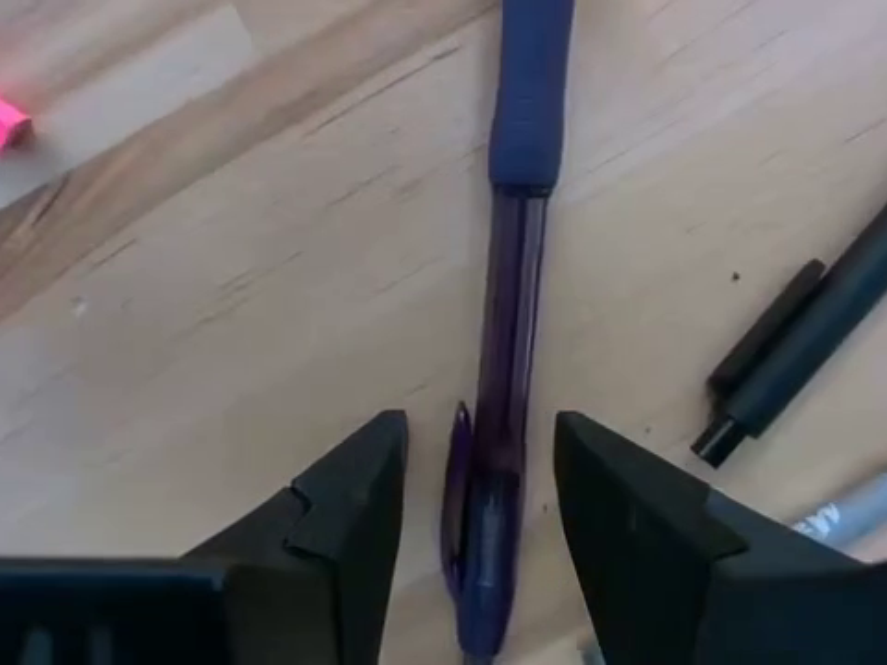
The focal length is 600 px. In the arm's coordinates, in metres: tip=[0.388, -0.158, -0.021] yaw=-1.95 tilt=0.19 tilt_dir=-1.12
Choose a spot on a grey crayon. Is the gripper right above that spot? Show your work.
Grey crayon: at (882, 499)
Going straight down, the gripper lands at: (488, 442)
Offset right in the image: about 0.074 m
Offset up in the image: about -0.013 m
Image right, in the arm's axes = (cos(yaw), sin(yaw)) = (cos(-1.95), sin(-1.95)) = (-0.370, -0.929)
Image up, in the arm's axes = (-sin(yaw), cos(yaw)) = (0.929, -0.370)
Move = offset right * image right + offset up * image up = 0.074 * (-0.370, -0.929) + (-0.013) * (0.929, -0.370) = (-0.039, -0.064) m
New position = tip + move = (0.388, -0.158) + (-0.039, -0.064) = (0.349, -0.222) m
Length of the move = sqrt((-0.039)^2 + (-0.064)^2) = 0.075 m
Lined up (within 0.02 m)? 0.075 >= 0.02, so no
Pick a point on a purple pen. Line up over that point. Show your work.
Purple pen: at (507, 333)
Going straight down, the gripper lands at: (488, 442)
Offset right in the image: about 0.000 m
Offset up in the image: about 0.022 m
Image right, in the arm's axes = (cos(yaw), sin(yaw)) = (cos(-1.95), sin(-1.95)) = (-0.370, -0.929)
Image up, in the arm's axes = (-sin(yaw), cos(yaw)) = (0.929, -0.370)
Move = offset right * image right + offset up * image up = 0.000 * (-0.370, -0.929) + 0.022 * (0.929, -0.370) = (0.020, -0.008) m
New position = tip + move = (0.388, -0.158) + (0.020, -0.008) = (0.408, -0.166) m
Length of the move = sqrt(0.020^2 + (-0.008)^2) = 0.022 m
Lined up already (within 0.02 m)? 0.022 >= 0.02, so no
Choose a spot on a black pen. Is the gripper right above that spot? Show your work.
Black pen: at (873, 261)
Going straight down, the gripper lands at: (488, 442)
Offset right in the image: about 0.062 m
Offset up in the image: about 0.032 m
Image right, in the arm's axes = (cos(yaw), sin(yaw)) = (cos(-1.95), sin(-1.95)) = (-0.370, -0.929)
Image up, in the arm's axes = (-sin(yaw), cos(yaw)) = (0.929, -0.370)
Move = offset right * image right + offset up * image up = 0.062 * (-0.370, -0.929) + 0.032 * (0.929, -0.370) = (0.007, -0.069) m
New position = tip + move = (0.388, -0.158) + (0.007, -0.069) = (0.395, -0.227) m
Length of the move = sqrt(0.007^2 + (-0.069)^2) = 0.069 m
Lined up (within 0.02 m)? 0.069 >= 0.02, so no
